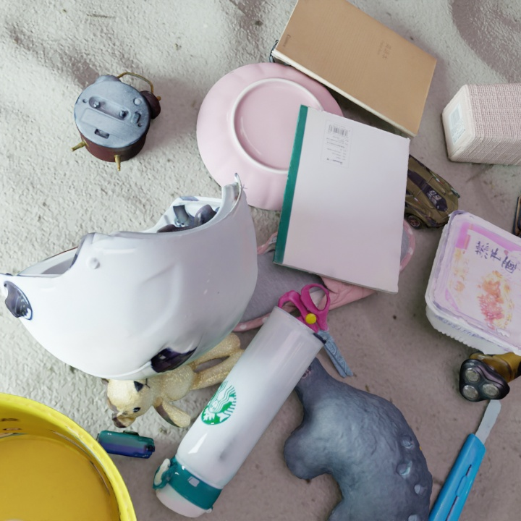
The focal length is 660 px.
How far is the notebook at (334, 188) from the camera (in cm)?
77.8
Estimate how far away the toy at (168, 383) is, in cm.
69.8
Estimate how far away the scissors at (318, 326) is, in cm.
75.0
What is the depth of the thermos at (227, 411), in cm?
68.3
